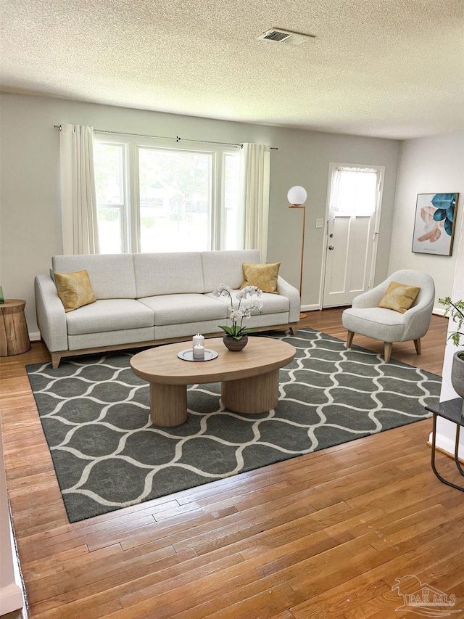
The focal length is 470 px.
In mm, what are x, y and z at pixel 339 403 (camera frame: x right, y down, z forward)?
(836, 731, 3652)

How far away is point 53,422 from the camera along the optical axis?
3.23m

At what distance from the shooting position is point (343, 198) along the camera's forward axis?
273 inches

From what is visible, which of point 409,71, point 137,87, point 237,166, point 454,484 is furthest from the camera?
point 237,166

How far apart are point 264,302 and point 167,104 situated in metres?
2.34

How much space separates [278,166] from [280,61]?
296 centimetres

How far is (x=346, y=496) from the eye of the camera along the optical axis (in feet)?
8.05

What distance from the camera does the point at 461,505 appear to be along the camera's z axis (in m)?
2.39

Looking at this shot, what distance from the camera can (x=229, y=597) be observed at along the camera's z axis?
1.80 m

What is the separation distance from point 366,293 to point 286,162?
2.24 meters

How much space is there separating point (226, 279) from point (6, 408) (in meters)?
2.93

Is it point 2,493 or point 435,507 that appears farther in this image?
point 435,507

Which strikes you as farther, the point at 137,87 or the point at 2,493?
the point at 137,87

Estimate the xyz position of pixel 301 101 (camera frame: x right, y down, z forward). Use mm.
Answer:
(682, -2050, 4637)

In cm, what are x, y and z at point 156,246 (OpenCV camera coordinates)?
(-92, -77, 573)

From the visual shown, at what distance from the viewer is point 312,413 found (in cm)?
347

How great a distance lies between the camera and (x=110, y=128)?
516 cm

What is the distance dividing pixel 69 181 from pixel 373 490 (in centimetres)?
413

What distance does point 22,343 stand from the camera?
4.68m

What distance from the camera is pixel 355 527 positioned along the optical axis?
7.29 ft

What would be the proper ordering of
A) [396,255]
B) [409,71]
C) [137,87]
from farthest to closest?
1. [396,255]
2. [137,87]
3. [409,71]

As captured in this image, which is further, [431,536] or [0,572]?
[431,536]

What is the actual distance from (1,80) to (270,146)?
325 centimetres
